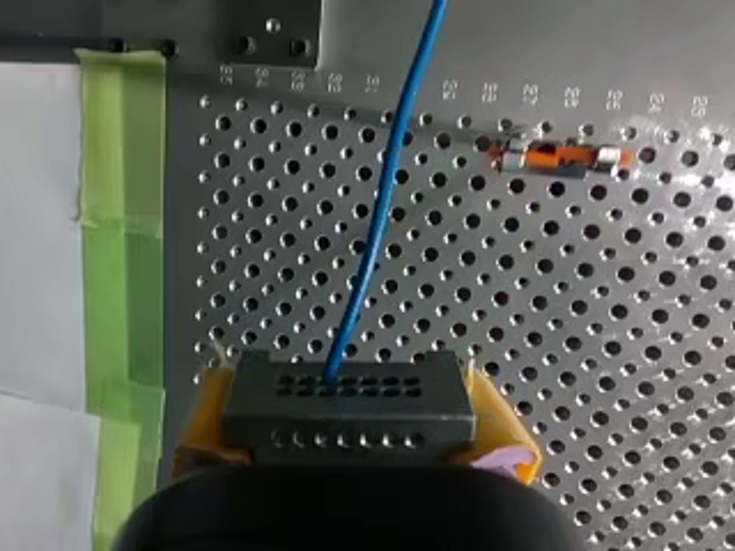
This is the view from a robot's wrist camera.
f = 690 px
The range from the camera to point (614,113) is 0.35 meters.
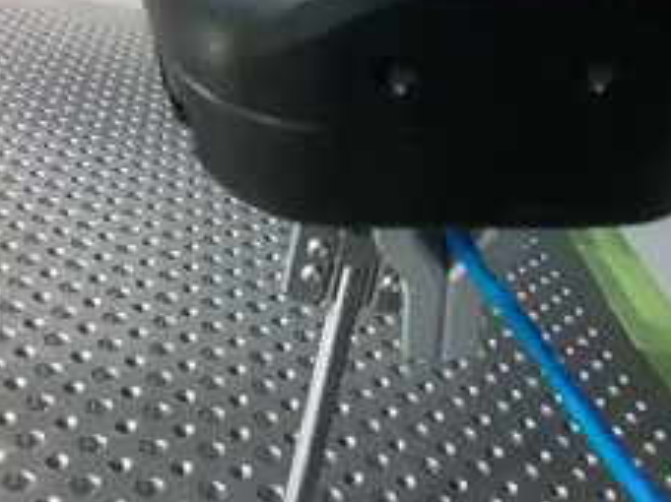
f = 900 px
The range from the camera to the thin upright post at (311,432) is 0.24 meters.
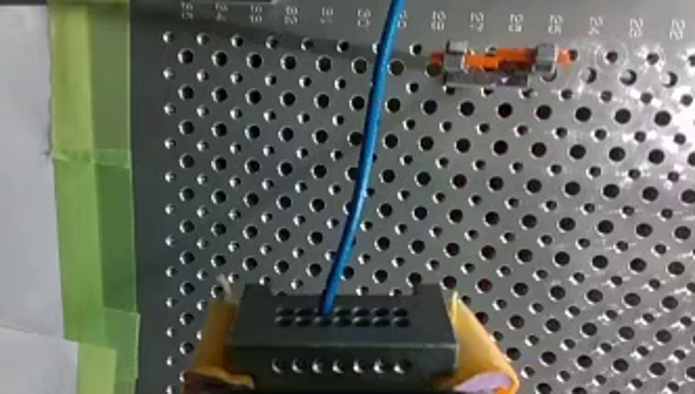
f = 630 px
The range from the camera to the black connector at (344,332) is 0.11 meters.
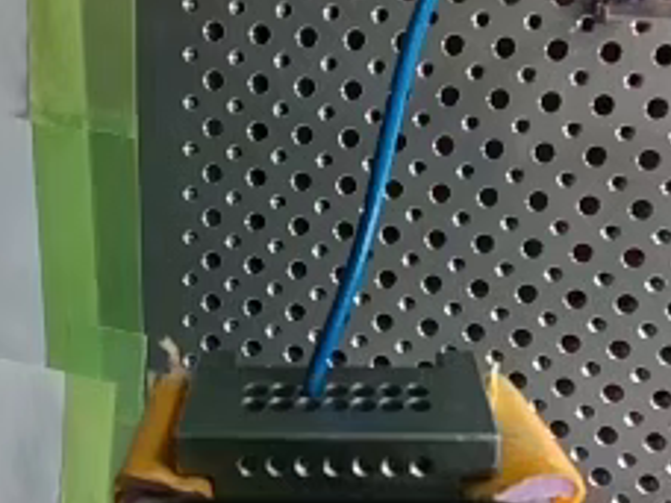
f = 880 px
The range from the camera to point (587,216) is 0.36 meters.
